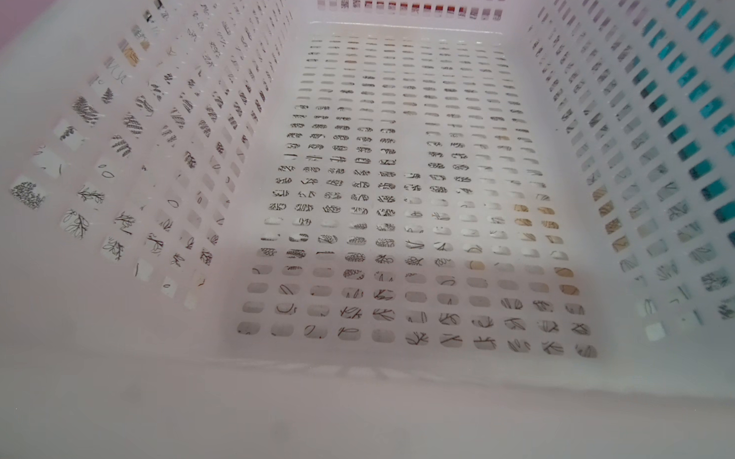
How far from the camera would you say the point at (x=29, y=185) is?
8.8cm
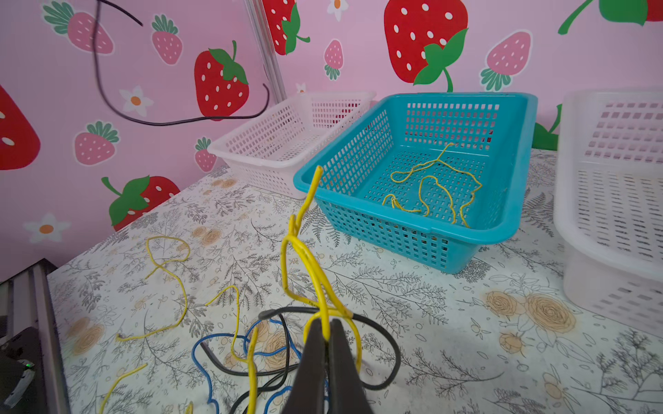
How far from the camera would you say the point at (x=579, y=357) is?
20.9cm
